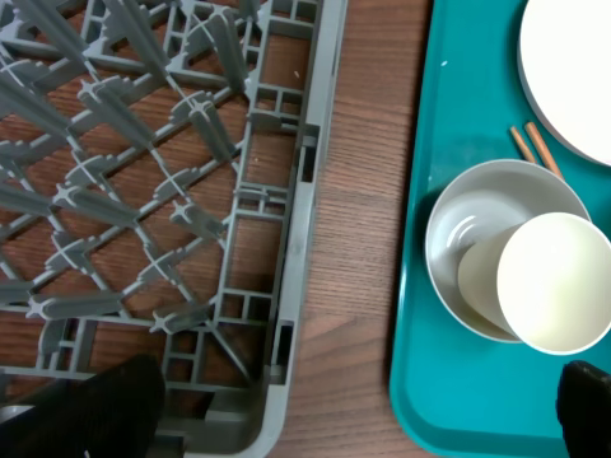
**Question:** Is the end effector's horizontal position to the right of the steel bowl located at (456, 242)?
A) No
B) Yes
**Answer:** A

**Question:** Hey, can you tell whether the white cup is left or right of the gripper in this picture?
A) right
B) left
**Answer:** A

